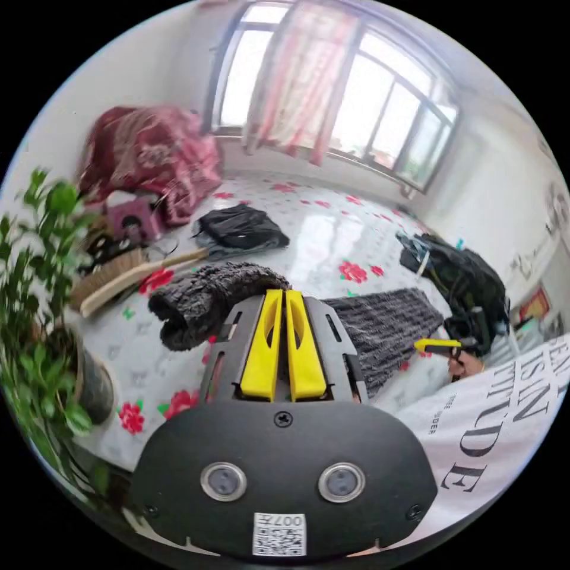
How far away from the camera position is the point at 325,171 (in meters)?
1.566

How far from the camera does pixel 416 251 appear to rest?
990 mm

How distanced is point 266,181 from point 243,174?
308 millimetres

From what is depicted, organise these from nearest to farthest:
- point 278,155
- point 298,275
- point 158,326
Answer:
point 158,326
point 298,275
point 278,155

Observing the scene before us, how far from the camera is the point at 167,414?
0.257m

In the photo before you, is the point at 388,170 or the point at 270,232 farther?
the point at 388,170

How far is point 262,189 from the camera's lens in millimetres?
1191

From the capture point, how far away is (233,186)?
45.37 inches

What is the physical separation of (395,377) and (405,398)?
0.251 feet

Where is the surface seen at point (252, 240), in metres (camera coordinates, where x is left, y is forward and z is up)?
(0.132, 0.624, 0.190)

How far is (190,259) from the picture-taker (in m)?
0.534

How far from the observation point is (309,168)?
152.0 centimetres

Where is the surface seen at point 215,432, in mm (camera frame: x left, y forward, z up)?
(23, 39, -46)

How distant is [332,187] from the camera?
5.530ft

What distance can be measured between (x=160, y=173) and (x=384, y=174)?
7.817 ft

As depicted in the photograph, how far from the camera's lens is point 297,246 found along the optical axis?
0.755 m

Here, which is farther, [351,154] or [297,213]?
[351,154]

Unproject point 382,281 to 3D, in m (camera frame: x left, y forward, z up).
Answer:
(-0.456, 0.718, 0.041)

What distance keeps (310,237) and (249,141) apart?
1.261 meters

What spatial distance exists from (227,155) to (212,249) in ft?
4.582

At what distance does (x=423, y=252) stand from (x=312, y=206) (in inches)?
34.86

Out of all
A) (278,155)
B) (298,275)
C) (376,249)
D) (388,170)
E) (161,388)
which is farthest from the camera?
(388,170)

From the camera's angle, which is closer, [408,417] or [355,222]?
[408,417]
